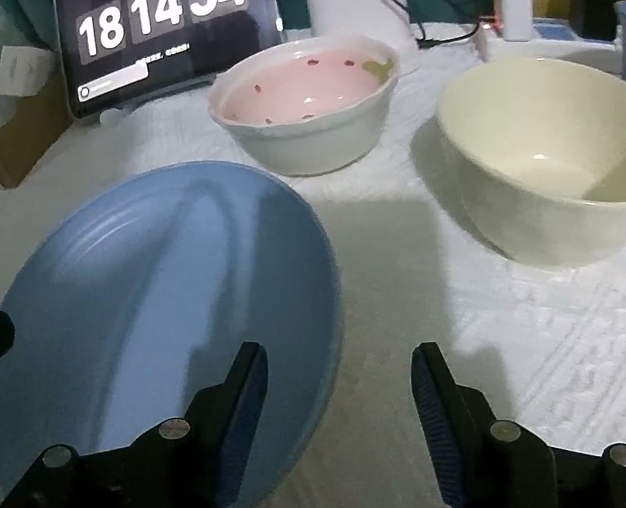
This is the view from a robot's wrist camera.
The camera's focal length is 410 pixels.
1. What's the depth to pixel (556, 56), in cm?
28
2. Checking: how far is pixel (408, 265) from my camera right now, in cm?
20
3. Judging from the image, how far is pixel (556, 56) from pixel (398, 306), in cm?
28
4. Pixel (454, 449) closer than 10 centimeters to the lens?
Yes
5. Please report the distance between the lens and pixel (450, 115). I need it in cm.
17
